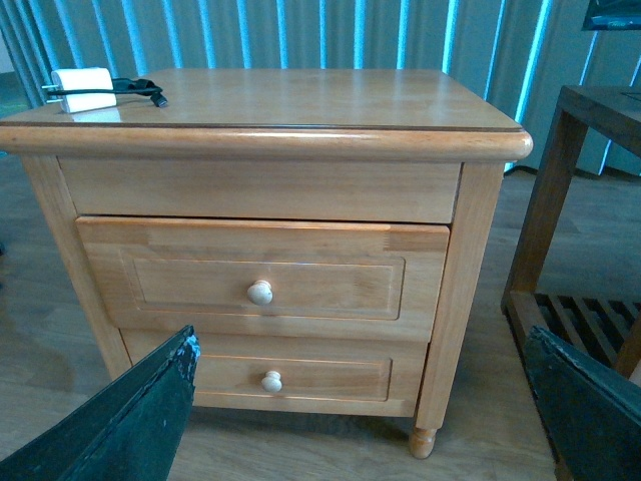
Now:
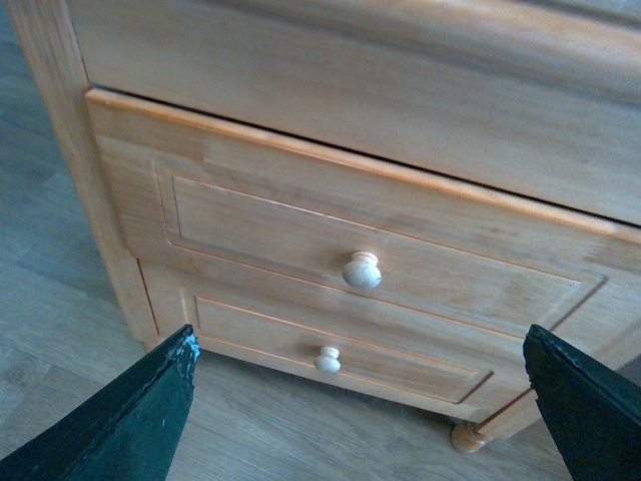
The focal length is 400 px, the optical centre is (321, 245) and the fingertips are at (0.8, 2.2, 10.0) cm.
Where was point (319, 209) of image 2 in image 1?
[224, 258]
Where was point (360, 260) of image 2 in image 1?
[256, 285]
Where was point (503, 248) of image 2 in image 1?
[336, 254]
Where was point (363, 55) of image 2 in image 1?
[218, 167]
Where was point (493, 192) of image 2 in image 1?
[315, 222]
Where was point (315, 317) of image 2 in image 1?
[252, 345]
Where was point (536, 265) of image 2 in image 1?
[361, 261]
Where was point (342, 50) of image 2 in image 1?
[207, 167]
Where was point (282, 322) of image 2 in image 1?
[232, 358]
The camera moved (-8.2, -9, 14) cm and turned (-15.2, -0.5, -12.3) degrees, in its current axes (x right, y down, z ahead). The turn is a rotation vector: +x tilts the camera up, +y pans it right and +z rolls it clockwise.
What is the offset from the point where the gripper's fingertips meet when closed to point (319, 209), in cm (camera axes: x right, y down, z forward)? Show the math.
In image 1: (224, 258)
Lens distortion: small
Corrected for the turn = (224, 258) rotated by (15.2, 0.5, 12.3) degrees = (236, 129)
Shift in x = 236 - 319 = -83 px
Pixels from centre = 236 - 321 = -85 px
Depth = (focal length × move right - pixels from centre × move ahead) / shift = (400 × (-8.2) - (-85) × 14) / (-83) = (-3280 - (-1190)) / (-83) = -2090 / (-83) = 25.2 cm
Right of the camera = (x - centre x) × depth / focal length = (319 - 321) × 25.2 / 400 = -0.1 cm
Down from the camera = (y - centre y) × depth / focal length = (209 - 245) × 25.2 / 400 = -2.3 cm
Offset = (right, down, depth) - fingertips = (-0.1, -2.3, 25.2) - (0.8, 2.2, 10.0) = (-0.9, -4.5, 15.2) cm
Between the fingers? no
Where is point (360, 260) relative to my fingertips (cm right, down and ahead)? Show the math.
In image 1: (256, 285)
Lens distortion: small
Corrected for the turn = (256, 285) rotated by (15.2, 0.5, 12.3) degrees = (263, 164)
Shift in x = 263 - 360 = -97 px
Pixels from centre = 263 - 321 = -58 px
Depth = (focal length × move right - pixels from centre × move ahead) / shift = (400 × (-8.2) - (-58) × 14) / (-97) = (-3280 - (-812)) / (-97) = -2468 / (-97) = 25.4 cm
Right of the camera = (x - centre x) × depth / focal length = (360 - 321) × 25.4 / 400 = 2.5 cm
Down from the camera = (y - centre y) × depth / focal length = (260 - 245) × 25.4 / 400 = 1.0 cm
Offset = (right, down, depth) - fingertips = (2.5, 1.0, 25.4) - (0.8, 2.2, 10.0) = (1.7, -1.2, 15.4) cm
Between the fingers? no
